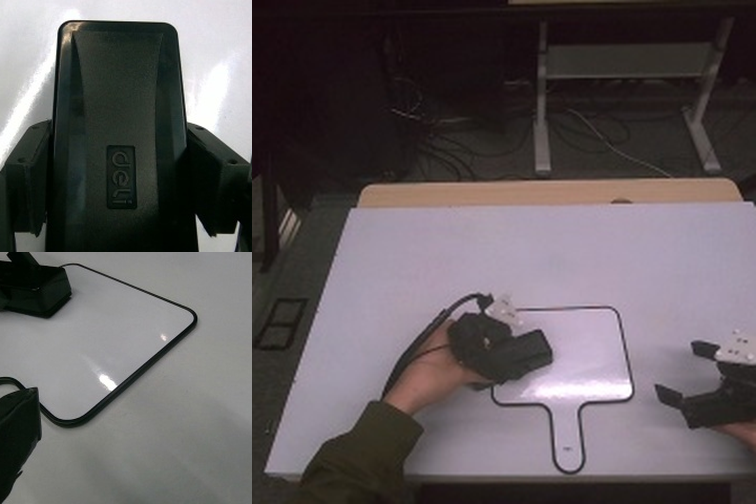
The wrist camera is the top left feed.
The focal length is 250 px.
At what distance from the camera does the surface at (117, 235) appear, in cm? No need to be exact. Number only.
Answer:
7
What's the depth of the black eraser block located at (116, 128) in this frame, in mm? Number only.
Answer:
80
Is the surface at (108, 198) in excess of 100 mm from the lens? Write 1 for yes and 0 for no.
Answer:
0
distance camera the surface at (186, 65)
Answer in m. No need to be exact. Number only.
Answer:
0.14
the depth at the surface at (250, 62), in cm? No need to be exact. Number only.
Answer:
15
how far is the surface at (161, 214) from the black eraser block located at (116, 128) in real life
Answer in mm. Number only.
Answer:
29
